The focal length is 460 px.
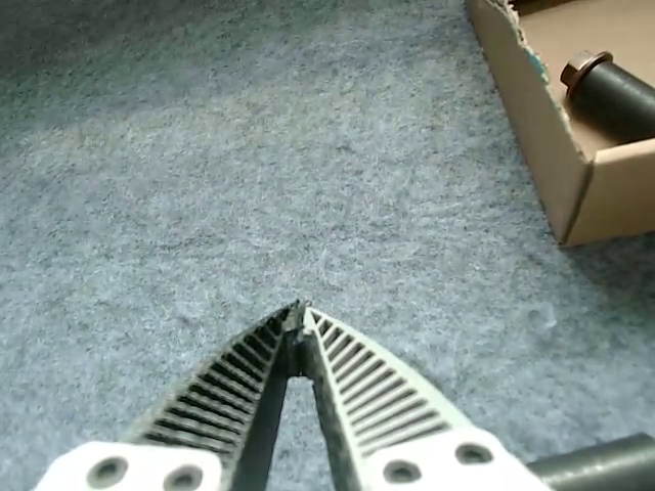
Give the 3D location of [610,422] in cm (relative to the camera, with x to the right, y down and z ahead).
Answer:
(8.6, 5.4, 14.0)

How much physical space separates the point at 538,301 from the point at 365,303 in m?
0.062

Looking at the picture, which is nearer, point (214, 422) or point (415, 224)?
point (214, 422)

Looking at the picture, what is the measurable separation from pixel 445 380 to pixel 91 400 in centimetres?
14.6

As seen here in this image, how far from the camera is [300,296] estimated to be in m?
0.190

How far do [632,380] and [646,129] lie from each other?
0.088 metres

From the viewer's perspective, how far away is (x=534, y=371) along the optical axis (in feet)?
0.500

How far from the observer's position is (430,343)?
16.6 centimetres

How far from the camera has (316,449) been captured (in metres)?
0.160

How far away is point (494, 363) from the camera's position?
0.157 meters

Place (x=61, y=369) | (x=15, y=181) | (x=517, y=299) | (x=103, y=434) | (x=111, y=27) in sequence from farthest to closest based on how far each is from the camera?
1. (x=111, y=27)
2. (x=15, y=181)
3. (x=61, y=369)
4. (x=103, y=434)
5. (x=517, y=299)

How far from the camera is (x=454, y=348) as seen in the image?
0.163 meters

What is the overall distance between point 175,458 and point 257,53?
0.251 meters

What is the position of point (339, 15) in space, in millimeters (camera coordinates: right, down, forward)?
(7, -134, 270)

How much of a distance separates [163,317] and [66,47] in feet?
0.854

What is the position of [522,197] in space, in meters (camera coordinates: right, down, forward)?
(0.077, -0.019, 0.183)

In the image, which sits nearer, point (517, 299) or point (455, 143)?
point (517, 299)

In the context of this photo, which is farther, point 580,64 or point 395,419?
point 580,64

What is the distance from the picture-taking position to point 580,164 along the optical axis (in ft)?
0.424

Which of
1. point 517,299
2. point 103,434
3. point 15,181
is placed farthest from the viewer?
point 15,181

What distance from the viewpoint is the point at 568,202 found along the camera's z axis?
0.146 m

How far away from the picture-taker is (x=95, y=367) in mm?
203
